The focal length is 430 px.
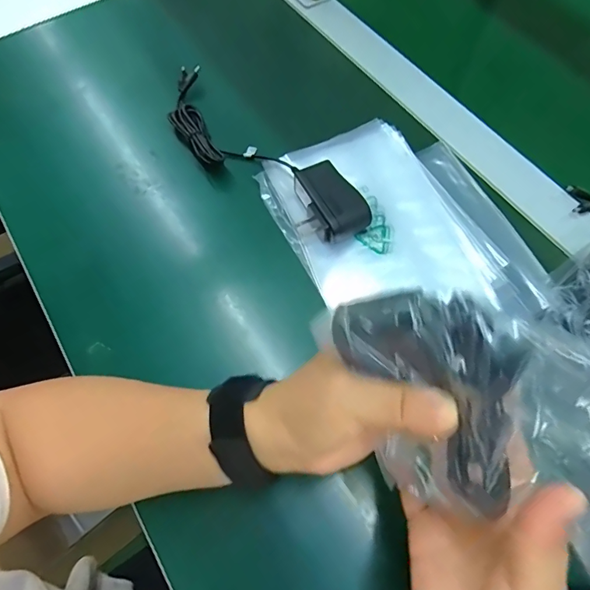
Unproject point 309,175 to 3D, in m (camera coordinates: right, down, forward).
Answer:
(0.013, -0.107, 0.386)

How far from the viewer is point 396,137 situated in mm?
435

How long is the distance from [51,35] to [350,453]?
1.908 ft

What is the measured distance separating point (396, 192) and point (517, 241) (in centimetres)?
11.6

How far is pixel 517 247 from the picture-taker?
0.383m

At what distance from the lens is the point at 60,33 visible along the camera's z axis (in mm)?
517

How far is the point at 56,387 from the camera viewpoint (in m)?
0.284

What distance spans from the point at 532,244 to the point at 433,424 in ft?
0.870

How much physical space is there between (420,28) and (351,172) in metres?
0.740

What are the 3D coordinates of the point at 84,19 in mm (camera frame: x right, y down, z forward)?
(-259, -339, 527)

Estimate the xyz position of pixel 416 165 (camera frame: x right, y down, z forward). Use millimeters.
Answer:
(119, -127, 424)

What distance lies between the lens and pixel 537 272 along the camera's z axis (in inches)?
14.41

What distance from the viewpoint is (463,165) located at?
0.423 m

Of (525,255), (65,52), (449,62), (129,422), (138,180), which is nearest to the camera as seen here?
(129,422)

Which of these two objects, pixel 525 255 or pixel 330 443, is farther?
pixel 525 255

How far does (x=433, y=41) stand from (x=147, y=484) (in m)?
1.056

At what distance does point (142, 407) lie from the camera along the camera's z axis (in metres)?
0.281

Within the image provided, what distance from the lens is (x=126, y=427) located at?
0.918 feet

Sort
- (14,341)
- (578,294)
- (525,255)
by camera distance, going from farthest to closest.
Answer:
(14,341) → (525,255) → (578,294)

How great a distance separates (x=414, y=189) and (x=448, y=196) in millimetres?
32

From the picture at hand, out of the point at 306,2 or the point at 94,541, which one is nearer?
the point at 306,2

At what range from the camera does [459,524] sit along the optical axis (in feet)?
0.730

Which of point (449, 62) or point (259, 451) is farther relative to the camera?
point (449, 62)
